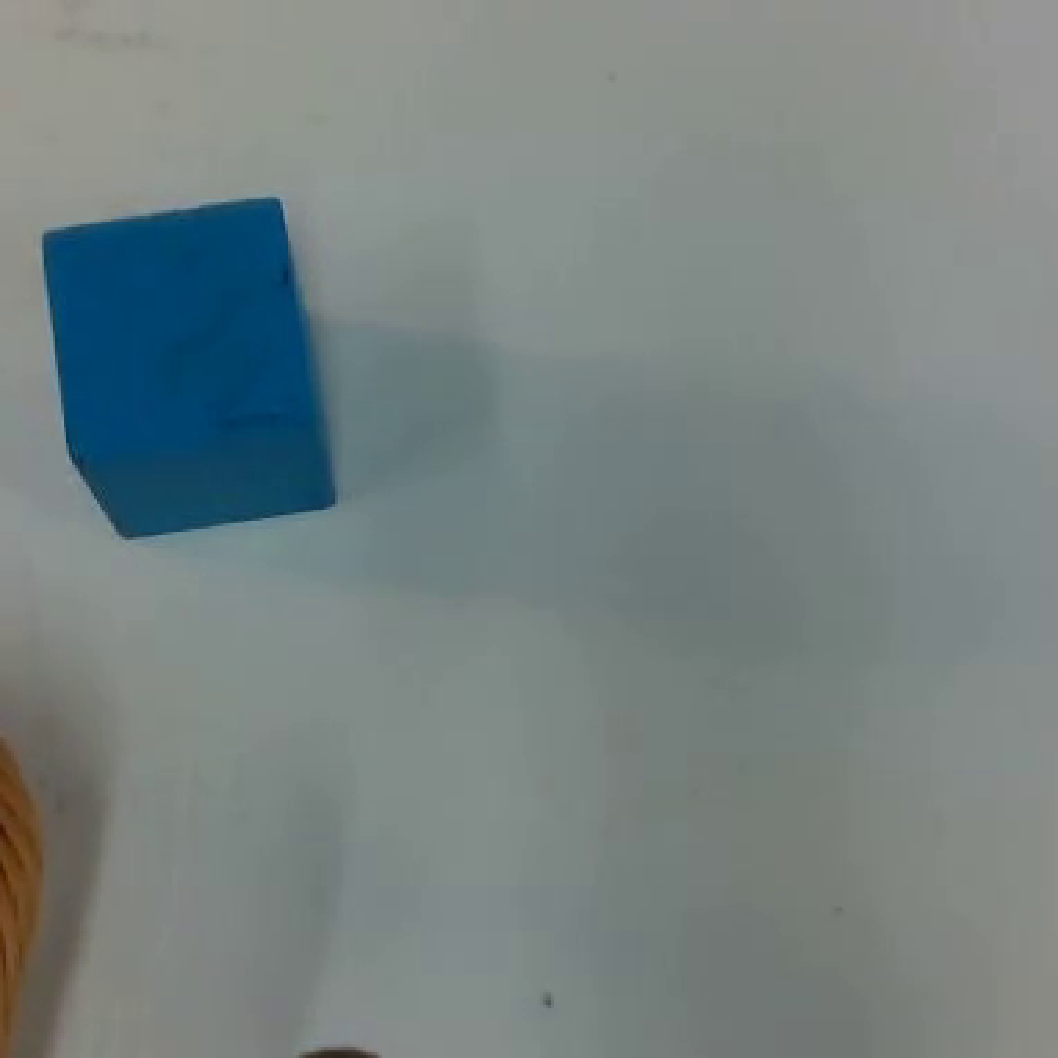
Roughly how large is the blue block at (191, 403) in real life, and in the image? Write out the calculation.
Actual span ≈ 6.6 cm
Opposite edges: (162, 213), (210, 525)
Apparent span = sqrt((210 - 162)^2 + (525 - 213)^2) = 316 px
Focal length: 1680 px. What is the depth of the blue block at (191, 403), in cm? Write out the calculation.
Depth = focal length * actual span / apparent span = 1680 * 6.6 / 316 = 35.1 cm
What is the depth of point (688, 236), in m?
0.396
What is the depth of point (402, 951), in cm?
35.6
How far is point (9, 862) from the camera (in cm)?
29.8
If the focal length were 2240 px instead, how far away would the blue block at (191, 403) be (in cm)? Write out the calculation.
Depth = focal length * actual span / apparent span = 2240 * 6.6 / 316 = 46.8 cm
